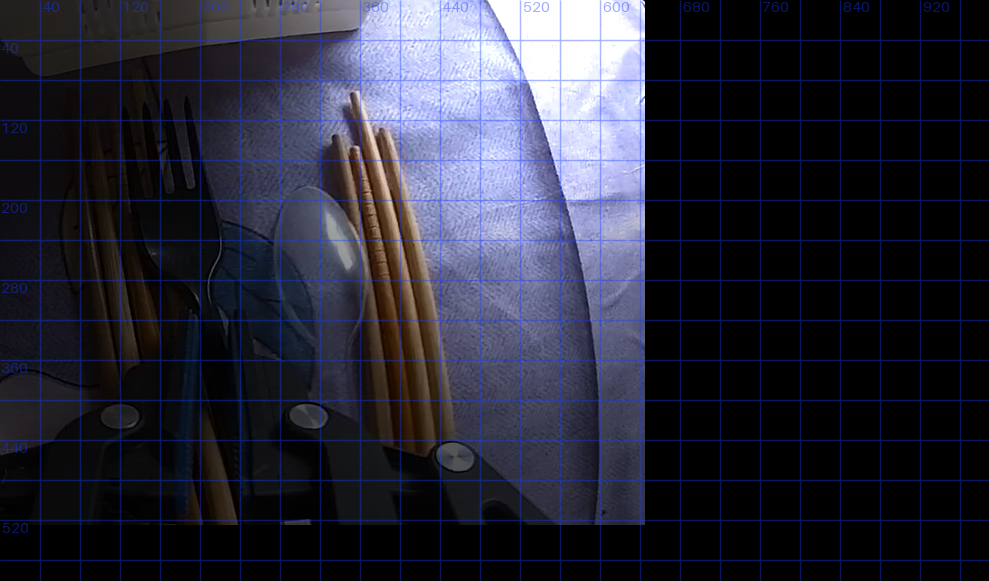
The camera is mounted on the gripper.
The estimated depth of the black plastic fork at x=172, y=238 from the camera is 5.2 in.
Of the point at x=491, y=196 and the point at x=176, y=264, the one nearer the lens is the point at x=176, y=264.
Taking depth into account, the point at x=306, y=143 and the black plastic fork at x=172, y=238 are 2.2 in apart.
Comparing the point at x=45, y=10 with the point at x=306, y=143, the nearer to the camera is the point at x=45, y=10.
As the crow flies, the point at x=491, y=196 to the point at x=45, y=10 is 6.4 in.
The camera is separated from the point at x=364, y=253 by 5.9 in.
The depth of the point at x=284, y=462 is 3.0 in.
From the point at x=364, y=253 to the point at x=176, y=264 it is 2.3 in.
